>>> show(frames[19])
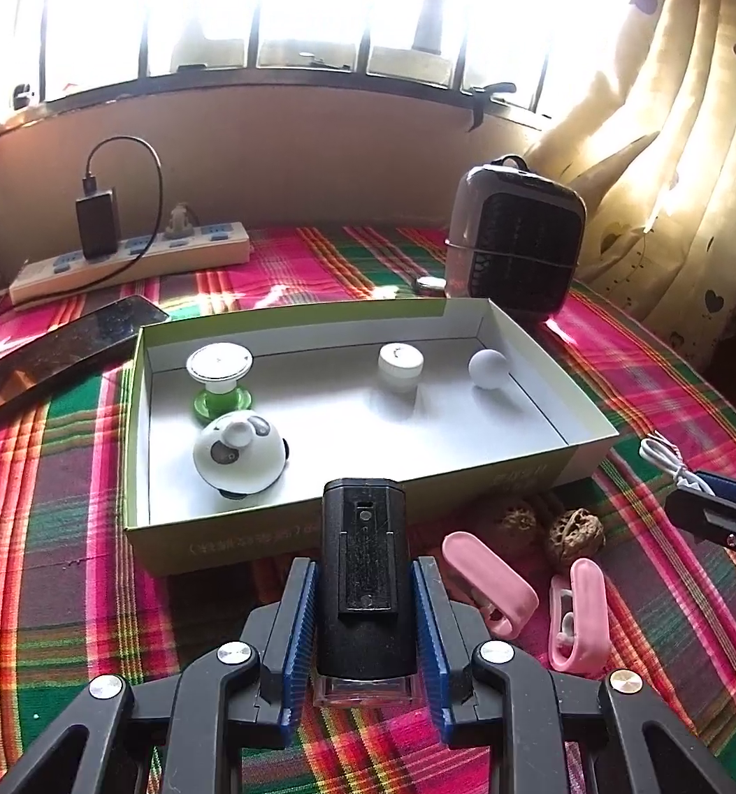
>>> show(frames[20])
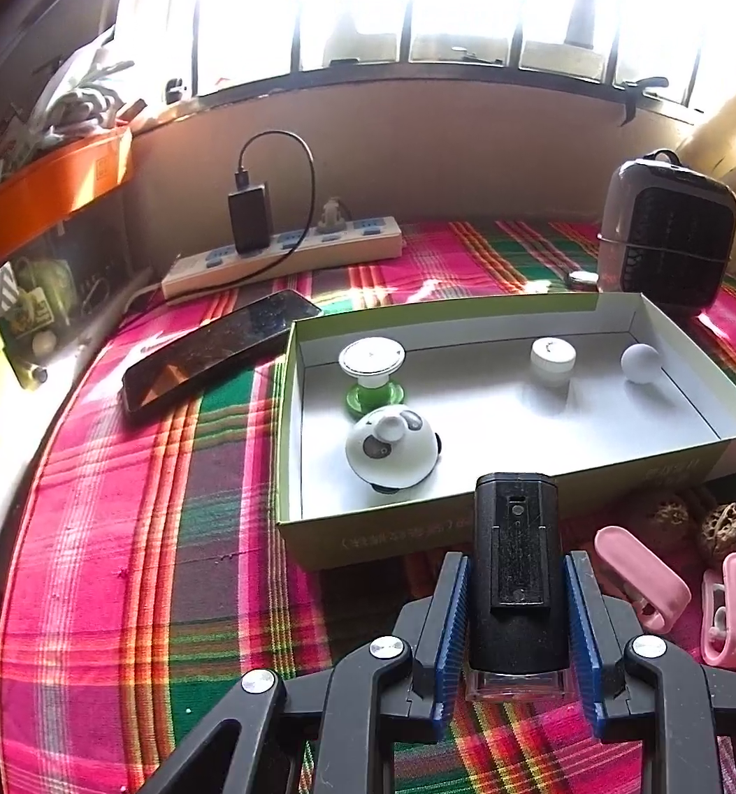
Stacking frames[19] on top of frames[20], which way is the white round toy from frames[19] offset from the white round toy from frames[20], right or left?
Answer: Left.
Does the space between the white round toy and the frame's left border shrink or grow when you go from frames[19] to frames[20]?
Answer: Grow.
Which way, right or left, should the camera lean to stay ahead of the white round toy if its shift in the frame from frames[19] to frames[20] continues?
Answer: Right.
